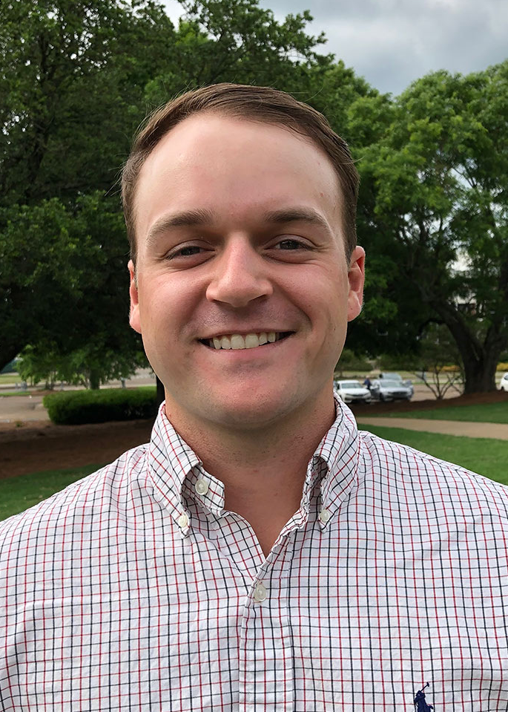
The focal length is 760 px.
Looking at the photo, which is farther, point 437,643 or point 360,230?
point 360,230

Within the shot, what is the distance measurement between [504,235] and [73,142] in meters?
14.5

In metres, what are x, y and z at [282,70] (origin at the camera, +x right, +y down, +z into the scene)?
(0.54, -5.35, 14.05)

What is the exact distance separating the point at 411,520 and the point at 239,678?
16.4 inches

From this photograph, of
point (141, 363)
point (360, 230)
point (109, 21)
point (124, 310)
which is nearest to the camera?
point (109, 21)

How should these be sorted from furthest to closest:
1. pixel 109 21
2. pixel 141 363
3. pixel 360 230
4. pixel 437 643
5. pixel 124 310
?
pixel 141 363, pixel 360 230, pixel 124 310, pixel 109 21, pixel 437 643

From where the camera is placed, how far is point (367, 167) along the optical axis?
2161 centimetres

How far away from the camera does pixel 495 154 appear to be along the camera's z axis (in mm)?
24116

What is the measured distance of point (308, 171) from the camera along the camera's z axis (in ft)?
4.64

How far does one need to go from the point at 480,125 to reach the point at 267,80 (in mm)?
11215

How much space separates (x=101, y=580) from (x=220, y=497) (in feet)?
0.83

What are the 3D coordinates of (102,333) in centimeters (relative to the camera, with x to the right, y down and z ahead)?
(-355, -53, 1790)

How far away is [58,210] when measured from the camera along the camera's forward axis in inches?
480

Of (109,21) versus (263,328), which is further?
(109,21)

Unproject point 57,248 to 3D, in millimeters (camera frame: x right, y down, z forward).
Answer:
(-3032, -1663, 11697)

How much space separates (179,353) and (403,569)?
0.55m

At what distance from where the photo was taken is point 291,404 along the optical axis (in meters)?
1.35

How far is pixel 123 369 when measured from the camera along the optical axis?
32.4 metres

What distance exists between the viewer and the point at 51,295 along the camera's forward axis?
45.8 feet

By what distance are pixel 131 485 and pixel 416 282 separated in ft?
80.1

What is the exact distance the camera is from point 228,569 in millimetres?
1343

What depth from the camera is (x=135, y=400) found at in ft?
88.0

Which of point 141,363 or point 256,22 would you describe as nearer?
point 256,22
